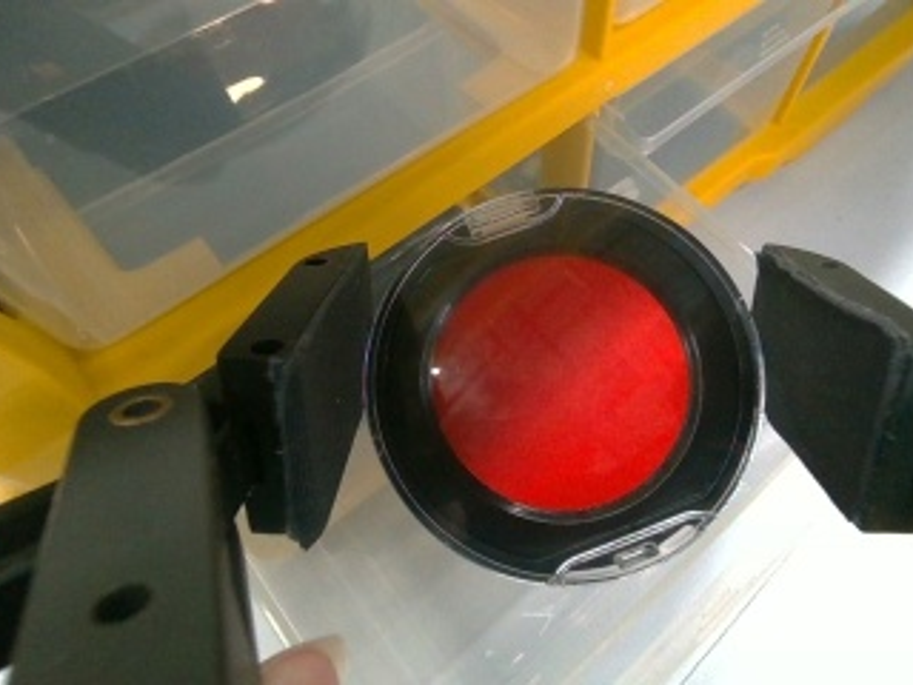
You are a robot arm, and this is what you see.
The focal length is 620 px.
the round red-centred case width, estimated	2.2in
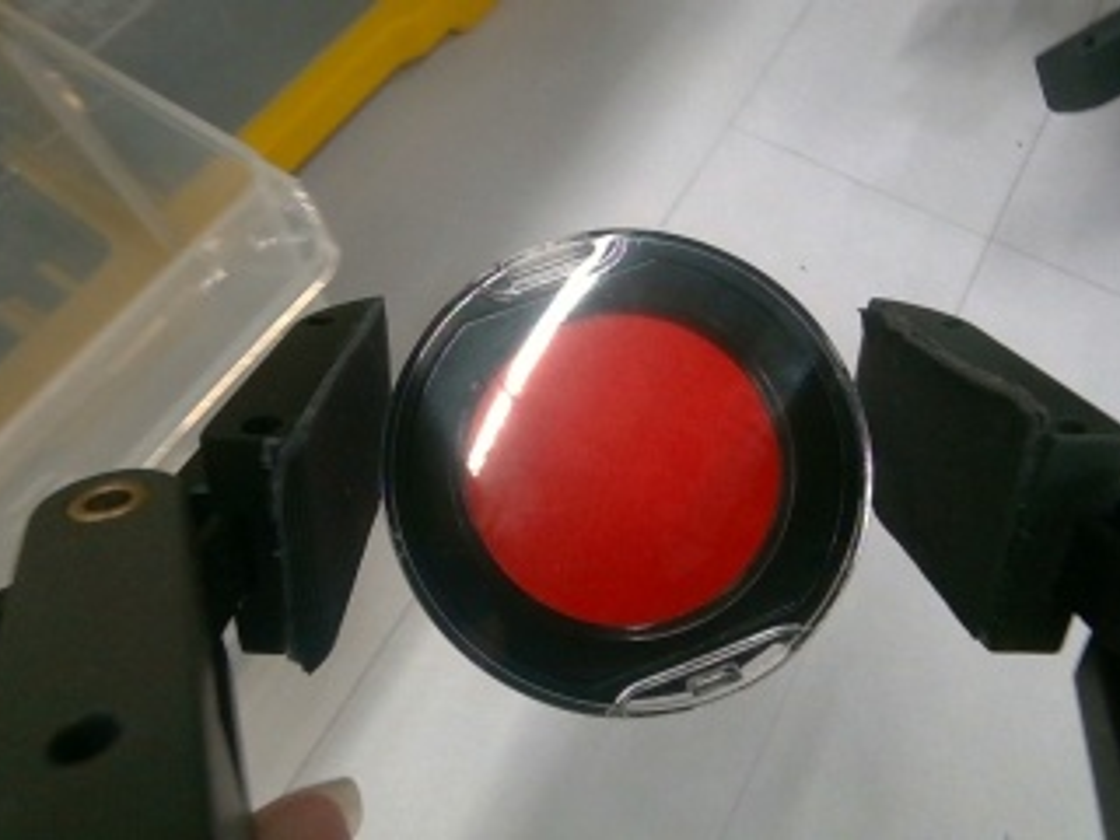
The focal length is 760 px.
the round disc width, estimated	1.4in
